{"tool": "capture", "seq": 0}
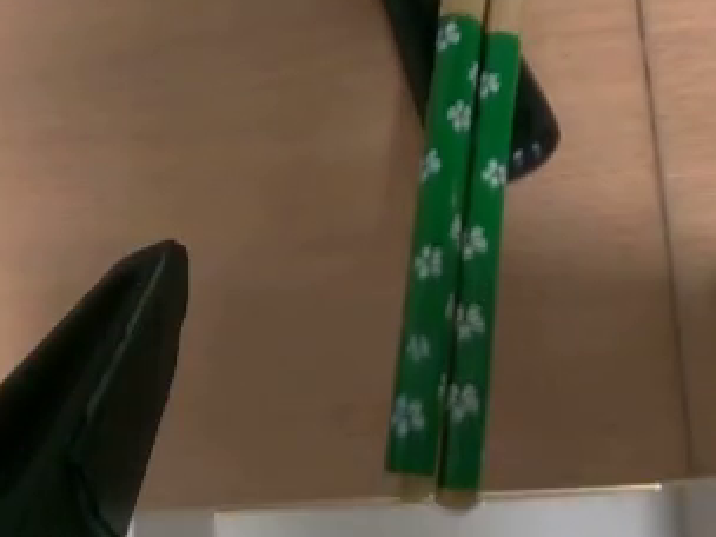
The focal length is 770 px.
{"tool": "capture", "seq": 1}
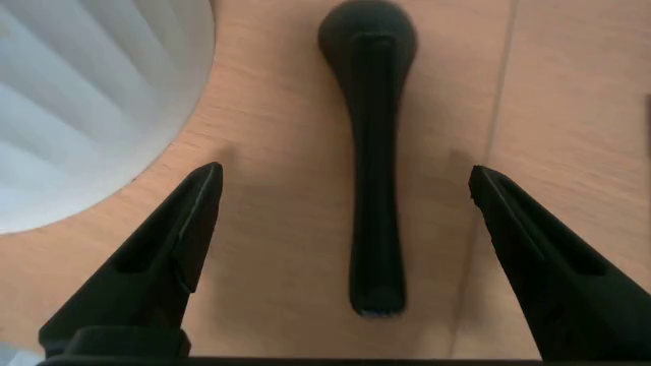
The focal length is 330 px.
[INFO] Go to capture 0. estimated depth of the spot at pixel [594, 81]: 6 in
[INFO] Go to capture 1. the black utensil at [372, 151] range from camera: 6 in
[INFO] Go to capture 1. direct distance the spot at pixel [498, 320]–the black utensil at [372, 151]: 3 in
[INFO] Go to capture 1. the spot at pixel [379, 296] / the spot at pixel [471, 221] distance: 2 in
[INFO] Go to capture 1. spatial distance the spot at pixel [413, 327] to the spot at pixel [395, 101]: 4 in
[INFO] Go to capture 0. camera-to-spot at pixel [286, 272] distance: 6 in
